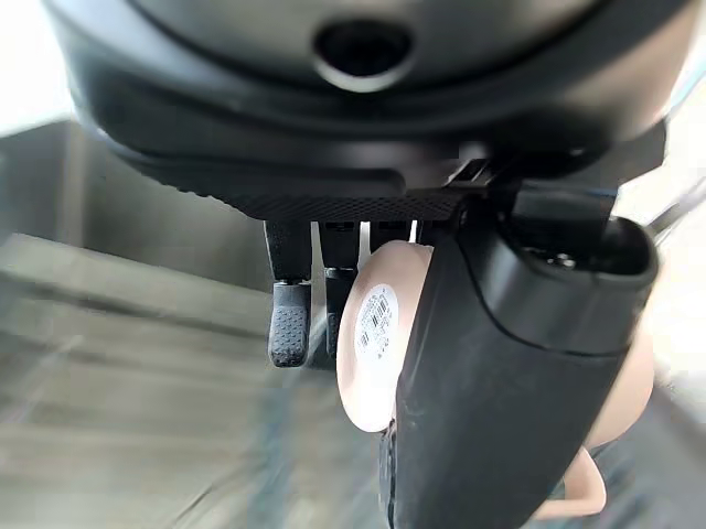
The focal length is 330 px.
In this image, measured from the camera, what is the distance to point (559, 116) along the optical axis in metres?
0.046

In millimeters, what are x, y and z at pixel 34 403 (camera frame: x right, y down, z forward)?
(-139, 53, 138)

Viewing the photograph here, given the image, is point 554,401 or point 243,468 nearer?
point 554,401

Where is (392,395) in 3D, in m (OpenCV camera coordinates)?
(0.007, 0.034, 0.096)

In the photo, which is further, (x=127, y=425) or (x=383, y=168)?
(x=127, y=425)

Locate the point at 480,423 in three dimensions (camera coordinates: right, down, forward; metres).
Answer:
(0.022, 0.029, 0.067)

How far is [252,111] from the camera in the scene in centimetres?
4.7

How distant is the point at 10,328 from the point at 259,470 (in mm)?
130

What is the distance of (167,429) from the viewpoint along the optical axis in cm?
15.0

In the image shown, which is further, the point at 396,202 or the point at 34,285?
the point at 34,285

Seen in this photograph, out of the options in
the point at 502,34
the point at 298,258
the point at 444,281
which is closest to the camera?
the point at 502,34

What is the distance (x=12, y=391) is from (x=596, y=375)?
20.6cm

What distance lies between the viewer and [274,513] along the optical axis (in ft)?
0.457

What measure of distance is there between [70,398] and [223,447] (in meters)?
0.069

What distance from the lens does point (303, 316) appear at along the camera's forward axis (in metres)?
0.144

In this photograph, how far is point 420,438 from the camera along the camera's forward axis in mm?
75

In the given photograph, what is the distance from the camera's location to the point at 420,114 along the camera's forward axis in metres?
0.048

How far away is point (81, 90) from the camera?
4.6cm

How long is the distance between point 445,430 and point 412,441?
0.010 meters

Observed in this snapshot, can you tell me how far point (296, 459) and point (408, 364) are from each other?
0.116m

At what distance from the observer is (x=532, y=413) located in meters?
0.063

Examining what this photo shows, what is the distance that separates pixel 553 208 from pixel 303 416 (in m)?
0.164

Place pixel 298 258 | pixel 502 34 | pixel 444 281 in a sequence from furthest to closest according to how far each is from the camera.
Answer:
pixel 298 258 → pixel 444 281 → pixel 502 34
